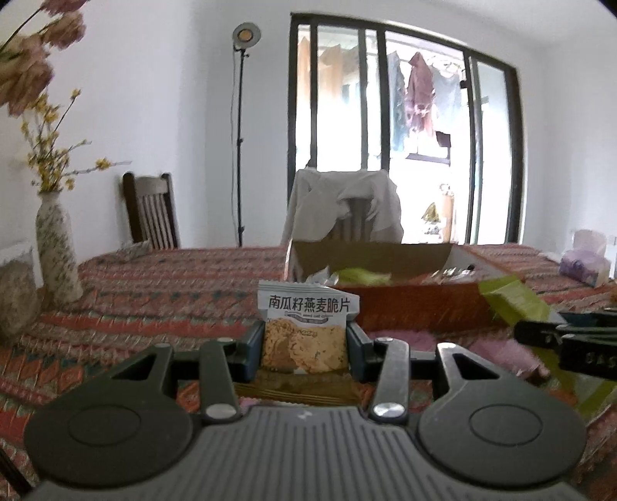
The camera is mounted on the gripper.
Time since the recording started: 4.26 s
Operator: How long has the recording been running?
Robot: It has been running for 4.26 s.
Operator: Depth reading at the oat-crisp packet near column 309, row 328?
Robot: 0.15m.
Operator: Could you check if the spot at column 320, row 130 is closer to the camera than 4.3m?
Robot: Yes.
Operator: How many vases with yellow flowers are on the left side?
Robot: Just one.
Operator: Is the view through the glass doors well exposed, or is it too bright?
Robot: It's very bright out there, with parts washed out to white.
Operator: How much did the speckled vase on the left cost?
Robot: I can't tell the vase's price from a photo.
